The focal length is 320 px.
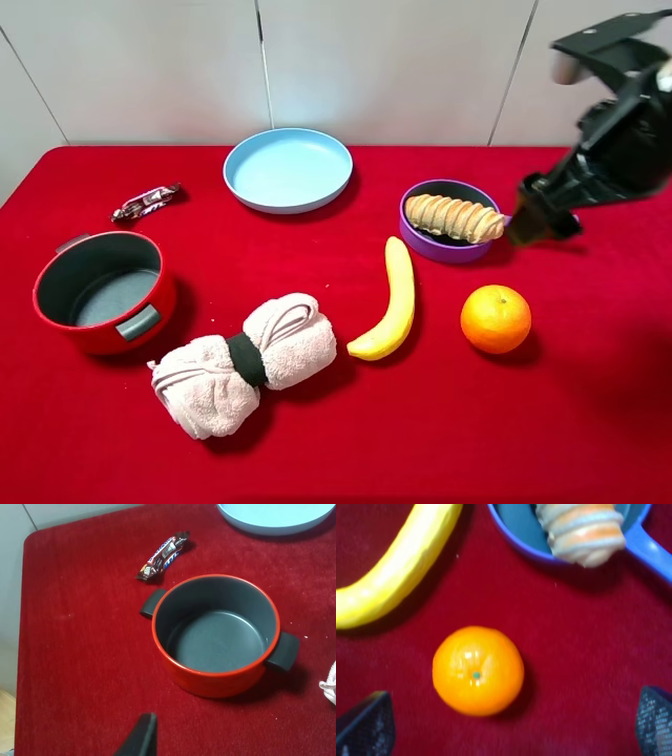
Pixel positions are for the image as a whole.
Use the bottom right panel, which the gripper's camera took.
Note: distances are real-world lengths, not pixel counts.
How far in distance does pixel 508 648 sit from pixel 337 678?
0.17 meters

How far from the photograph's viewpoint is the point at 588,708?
31.7 centimetres

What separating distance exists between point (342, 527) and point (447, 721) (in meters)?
0.20

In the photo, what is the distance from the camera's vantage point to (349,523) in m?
0.29

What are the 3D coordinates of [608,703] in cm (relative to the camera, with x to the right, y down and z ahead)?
(10.2, 7.2, 31.8)

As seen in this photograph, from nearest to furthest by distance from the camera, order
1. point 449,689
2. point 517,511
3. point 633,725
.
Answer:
point 449,689 < point 517,511 < point 633,725

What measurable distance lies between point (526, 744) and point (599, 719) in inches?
2.96

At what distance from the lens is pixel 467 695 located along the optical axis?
240mm

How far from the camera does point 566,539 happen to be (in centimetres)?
24.6

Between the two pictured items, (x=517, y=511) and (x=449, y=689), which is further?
(x=517, y=511)

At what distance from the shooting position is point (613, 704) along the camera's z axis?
31.8 centimetres

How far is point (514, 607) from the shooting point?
1.006 feet

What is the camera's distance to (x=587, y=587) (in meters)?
0.31

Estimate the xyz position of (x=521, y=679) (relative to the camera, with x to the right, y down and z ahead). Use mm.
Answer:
(13, 39, 258)

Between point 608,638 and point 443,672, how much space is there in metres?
0.17

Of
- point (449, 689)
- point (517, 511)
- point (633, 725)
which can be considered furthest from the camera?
point (633, 725)

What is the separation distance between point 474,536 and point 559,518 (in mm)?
87

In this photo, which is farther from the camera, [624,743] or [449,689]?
[624,743]

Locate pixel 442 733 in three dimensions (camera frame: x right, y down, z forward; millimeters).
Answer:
(-60, 98, 309)

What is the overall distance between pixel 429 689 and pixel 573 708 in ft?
0.47

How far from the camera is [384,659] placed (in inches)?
11.90

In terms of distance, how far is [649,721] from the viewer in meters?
0.11
